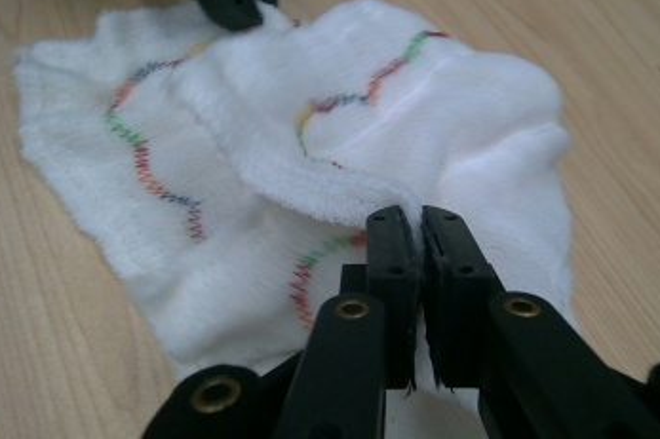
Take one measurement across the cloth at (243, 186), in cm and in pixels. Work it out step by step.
True span ≈ 18.4 cm
Edge pixels: (62, 199), (555, 165)
Span in pixels = sqrt((555 - 62)^2 + (199 - 165)^2) = 494 px
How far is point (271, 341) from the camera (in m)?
0.114
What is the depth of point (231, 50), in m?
0.154
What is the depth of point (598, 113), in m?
0.210
